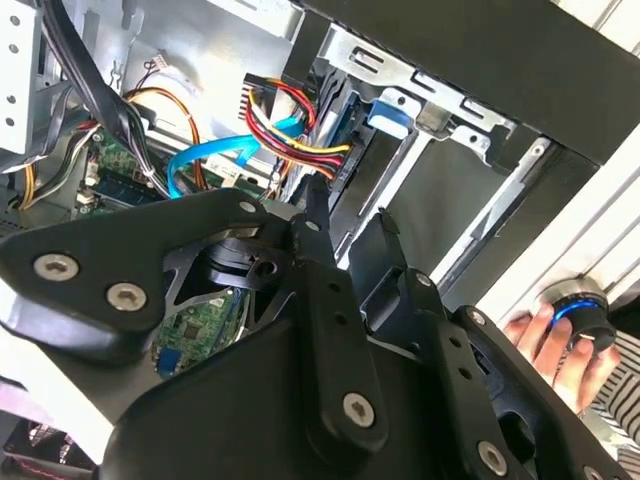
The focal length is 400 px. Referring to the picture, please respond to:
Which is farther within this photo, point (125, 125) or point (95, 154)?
point (95, 154)

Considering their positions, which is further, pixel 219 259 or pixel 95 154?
pixel 95 154

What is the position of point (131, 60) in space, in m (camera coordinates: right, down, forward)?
(-0.139, -0.133, 0.293)

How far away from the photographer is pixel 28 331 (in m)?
0.060

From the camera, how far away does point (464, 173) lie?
24.1 cm

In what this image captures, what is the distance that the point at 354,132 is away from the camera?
0.567 feet

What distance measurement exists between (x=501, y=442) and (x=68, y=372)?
74 mm

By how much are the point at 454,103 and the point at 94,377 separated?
0.144 m

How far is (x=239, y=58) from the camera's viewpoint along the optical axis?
11.71 inches

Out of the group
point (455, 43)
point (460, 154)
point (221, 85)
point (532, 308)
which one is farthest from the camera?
point (532, 308)

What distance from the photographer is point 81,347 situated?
6.1 centimetres

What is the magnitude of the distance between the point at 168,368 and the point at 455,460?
427mm

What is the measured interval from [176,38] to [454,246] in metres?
0.248

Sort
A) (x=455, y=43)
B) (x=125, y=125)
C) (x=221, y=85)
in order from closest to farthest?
(x=455, y=43)
(x=125, y=125)
(x=221, y=85)

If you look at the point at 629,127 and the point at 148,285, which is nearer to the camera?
the point at 148,285

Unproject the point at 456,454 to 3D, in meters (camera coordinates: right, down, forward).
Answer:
(0.023, 0.036, 0.065)

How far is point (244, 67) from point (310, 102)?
11.0 cm

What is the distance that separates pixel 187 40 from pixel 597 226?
0.398 metres

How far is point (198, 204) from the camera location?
0.099 m

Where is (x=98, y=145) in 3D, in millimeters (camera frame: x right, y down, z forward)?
(-177, -75, 317)

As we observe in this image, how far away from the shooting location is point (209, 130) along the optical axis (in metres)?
0.327

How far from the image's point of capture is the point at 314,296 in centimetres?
8.4

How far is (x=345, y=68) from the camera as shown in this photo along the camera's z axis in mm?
144
